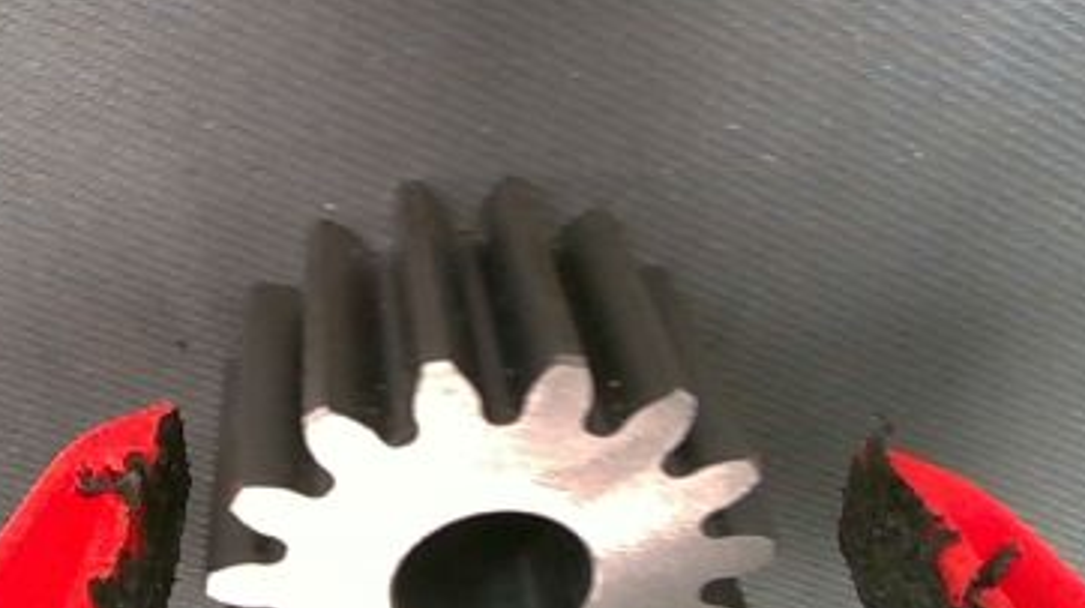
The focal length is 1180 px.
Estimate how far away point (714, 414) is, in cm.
8.7
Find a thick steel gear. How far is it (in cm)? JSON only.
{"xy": [496, 564], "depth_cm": 9.5}
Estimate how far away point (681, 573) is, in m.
0.087
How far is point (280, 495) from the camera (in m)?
0.080
